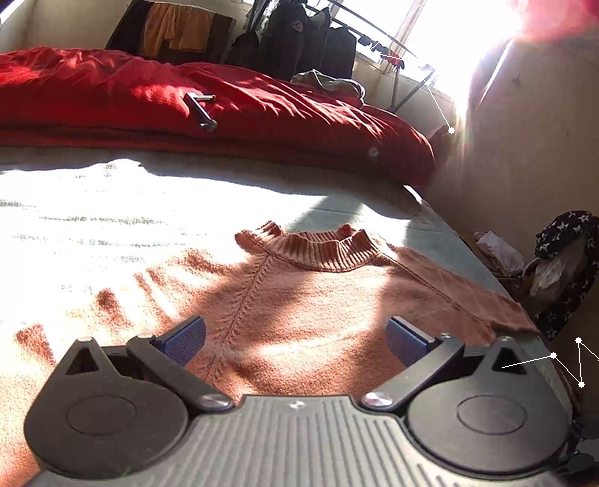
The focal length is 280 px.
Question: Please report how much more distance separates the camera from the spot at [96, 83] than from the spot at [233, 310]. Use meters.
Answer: approximately 0.109 meters

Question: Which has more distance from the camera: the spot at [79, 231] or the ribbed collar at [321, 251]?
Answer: the ribbed collar at [321, 251]

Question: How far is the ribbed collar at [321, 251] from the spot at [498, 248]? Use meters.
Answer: approximately 1.216 meters

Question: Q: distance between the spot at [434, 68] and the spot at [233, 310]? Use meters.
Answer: approximately 2.267 meters

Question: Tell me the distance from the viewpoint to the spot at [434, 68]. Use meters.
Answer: approximately 1.584 meters

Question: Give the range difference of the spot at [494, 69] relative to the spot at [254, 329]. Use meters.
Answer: approximately 1.003 meters

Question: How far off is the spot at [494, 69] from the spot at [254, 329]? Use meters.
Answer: approximately 2.164 meters

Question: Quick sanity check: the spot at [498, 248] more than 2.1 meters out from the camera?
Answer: no

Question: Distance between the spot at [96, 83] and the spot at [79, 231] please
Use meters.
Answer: approximately 0.338 meters

